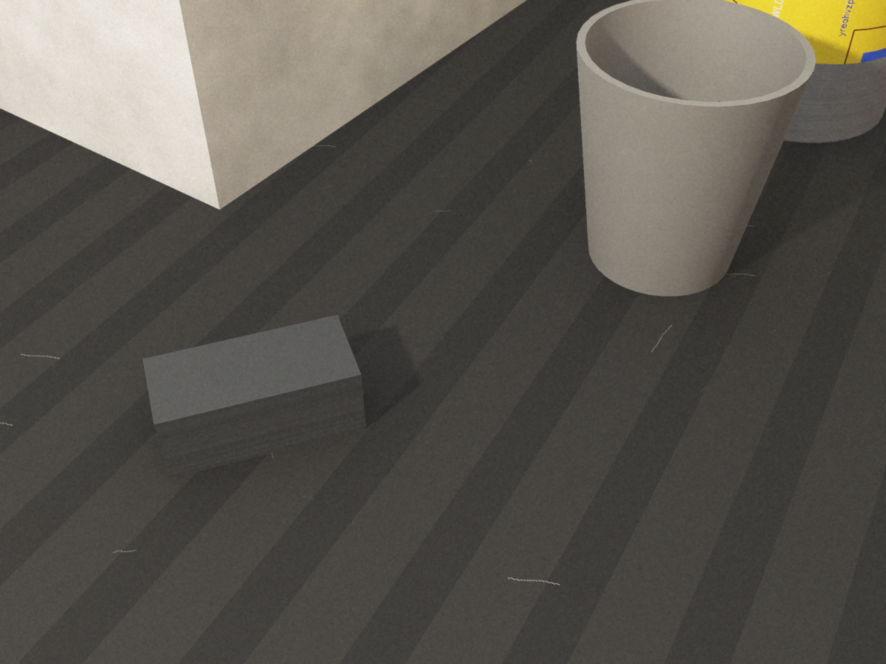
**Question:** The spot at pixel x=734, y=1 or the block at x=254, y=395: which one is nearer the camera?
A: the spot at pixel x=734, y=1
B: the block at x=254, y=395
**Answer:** B

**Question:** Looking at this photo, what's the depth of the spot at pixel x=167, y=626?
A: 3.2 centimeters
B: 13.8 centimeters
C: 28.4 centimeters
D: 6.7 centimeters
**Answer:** C

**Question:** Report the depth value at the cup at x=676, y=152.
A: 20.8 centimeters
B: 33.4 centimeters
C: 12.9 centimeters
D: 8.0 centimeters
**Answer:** B

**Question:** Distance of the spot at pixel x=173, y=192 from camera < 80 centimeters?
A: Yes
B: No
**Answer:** A

